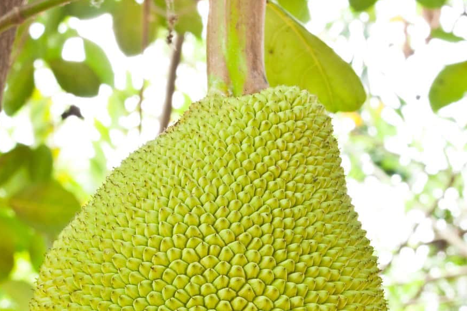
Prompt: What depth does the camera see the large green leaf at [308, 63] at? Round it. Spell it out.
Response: One hundred three centimetres.

